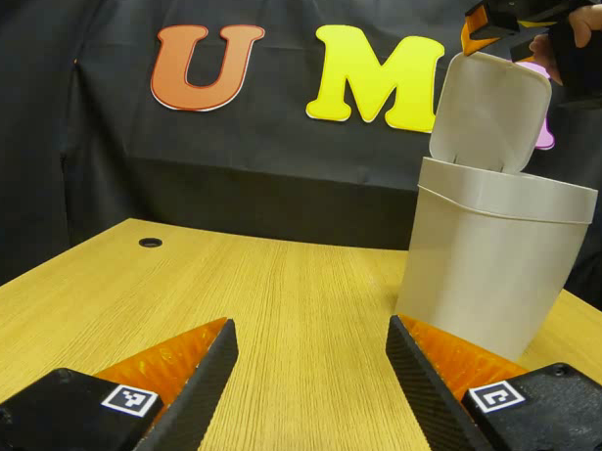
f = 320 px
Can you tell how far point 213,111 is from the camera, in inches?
Around 26.7 inches.
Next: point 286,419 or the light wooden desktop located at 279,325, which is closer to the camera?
The closer one is point 286,419.
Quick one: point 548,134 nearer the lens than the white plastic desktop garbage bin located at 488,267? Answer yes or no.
No
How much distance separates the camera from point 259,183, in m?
Somewhere near 0.712 meters.
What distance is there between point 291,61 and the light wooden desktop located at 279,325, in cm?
Roughly 65.5 centimeters in a straight line.
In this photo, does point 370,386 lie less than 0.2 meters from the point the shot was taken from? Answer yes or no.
No
